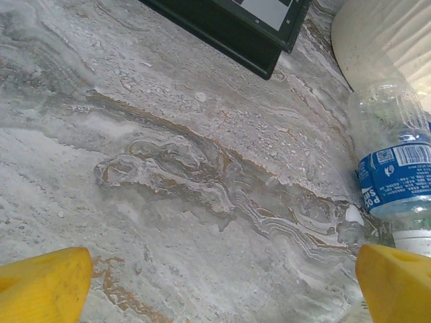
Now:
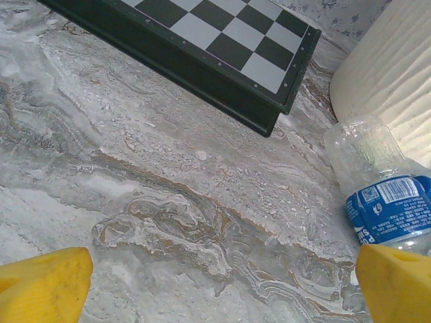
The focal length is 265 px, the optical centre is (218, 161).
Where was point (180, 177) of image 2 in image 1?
[180, 118]
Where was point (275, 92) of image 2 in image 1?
[277, 29]
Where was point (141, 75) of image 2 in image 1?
[132, 9]
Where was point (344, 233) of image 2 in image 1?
[341, 174]
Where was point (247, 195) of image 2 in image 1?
[248, 137]
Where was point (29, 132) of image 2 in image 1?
[15, 69]
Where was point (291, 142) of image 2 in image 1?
[291, 86]
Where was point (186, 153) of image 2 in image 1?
[185, 94]
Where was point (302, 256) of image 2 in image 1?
[301, 195]
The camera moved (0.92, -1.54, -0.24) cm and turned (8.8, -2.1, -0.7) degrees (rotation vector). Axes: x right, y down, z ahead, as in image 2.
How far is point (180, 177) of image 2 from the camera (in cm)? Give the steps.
In image 1: (180, 118)
Lens distortion: small
Corrected for the turn = (180, 118) rotated by (-8.8, 2.1, 0.7) degrees = (191, 159)
Parallax in y = 159 - 177 = -18 px
Pixels from centre = 159 - 161 = -2 px
Depth = (focal length * move down - pixels from centre * move ahead) / parallax = (265 * (-1.54) - (-2) * (-0.24)) / (-18) = (-408.1 - 0.48) / (-18) = -408.58 / (-18) = 22.7 cm
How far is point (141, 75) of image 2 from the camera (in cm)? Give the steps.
In image 1: (132, 9)
Lens distortion: small
Corrected for the turn = (132, 9) rotated by (-8.8, 2.1, 0.7) degrees = (150, 59)
Parallax in y = 59 - 75 = -16 px
Pixels from centre = 59 - 161 = -102 px
Depth = (focal length * move down - pixels from centre * move ahead) / parallax = (265 * (-1.54) - (-102) * (-0.24)) / (-16) = (-408.1 - 24.48) / (-16) = -432.58 / (-16) = 27.0 cm
